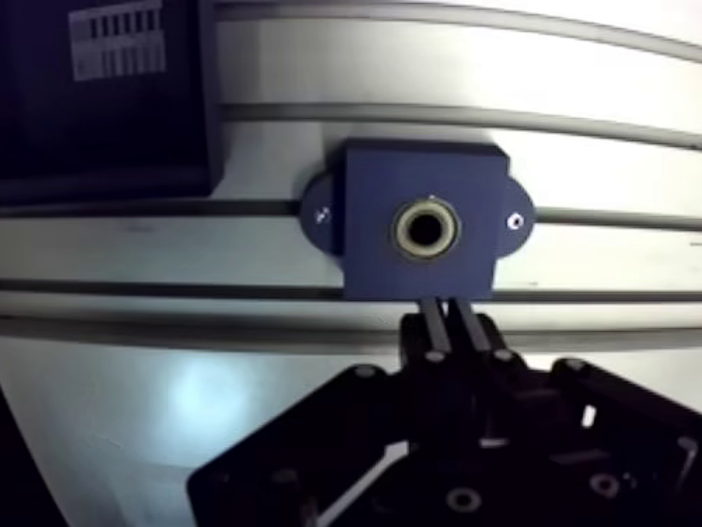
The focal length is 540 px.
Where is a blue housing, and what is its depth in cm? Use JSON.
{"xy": [362, 224], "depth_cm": 24.9}
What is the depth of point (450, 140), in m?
0.253
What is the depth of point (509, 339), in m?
0.304
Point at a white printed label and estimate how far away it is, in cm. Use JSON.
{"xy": [117, 24], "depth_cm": 21.8}
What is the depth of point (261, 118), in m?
0.253
